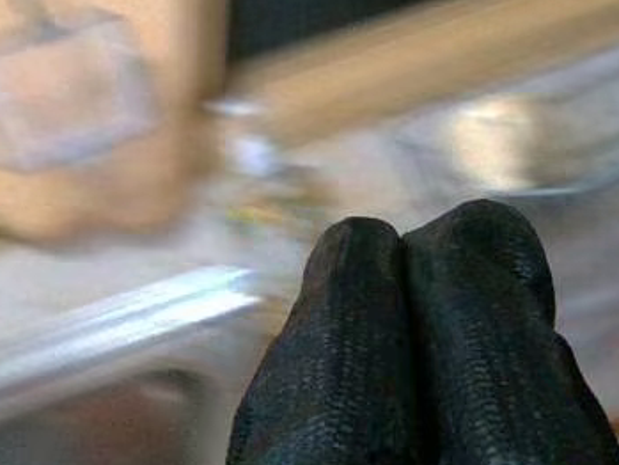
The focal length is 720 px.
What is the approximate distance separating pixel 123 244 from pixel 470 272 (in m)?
0.61

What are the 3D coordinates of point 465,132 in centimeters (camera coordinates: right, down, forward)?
(11.7, -7.6, 52.8)

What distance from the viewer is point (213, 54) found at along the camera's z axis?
0.64 metres

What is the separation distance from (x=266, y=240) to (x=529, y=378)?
467mm

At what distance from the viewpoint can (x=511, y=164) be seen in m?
0.50

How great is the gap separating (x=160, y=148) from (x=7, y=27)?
15.8 cm

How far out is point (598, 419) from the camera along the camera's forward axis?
0.06m

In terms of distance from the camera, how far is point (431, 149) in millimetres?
542

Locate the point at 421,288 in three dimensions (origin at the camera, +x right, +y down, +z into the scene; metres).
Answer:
(0.013, 0.006, 0.080)

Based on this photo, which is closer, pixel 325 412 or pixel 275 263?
pixel 325 412

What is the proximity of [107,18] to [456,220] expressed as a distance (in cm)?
55.2

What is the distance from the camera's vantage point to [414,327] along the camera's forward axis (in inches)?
3.00

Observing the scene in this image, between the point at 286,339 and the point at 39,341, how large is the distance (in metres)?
0.65

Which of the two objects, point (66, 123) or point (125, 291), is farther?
point (125, 291)

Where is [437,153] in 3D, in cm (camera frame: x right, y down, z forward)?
(9.7, -6.0, 53.5)

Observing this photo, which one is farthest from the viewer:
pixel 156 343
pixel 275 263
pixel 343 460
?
pixel 156 343

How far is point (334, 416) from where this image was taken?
0.06 m

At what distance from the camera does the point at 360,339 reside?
0.07 meters

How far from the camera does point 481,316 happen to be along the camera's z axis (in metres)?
0.07

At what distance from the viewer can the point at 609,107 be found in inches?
24.57

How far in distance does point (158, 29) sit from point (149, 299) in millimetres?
242

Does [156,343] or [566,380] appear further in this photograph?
[156,343]

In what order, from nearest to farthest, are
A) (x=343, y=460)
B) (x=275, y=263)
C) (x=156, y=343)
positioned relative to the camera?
(x=343, y=460) → (x=275, y=263) → (x=156, y=343)
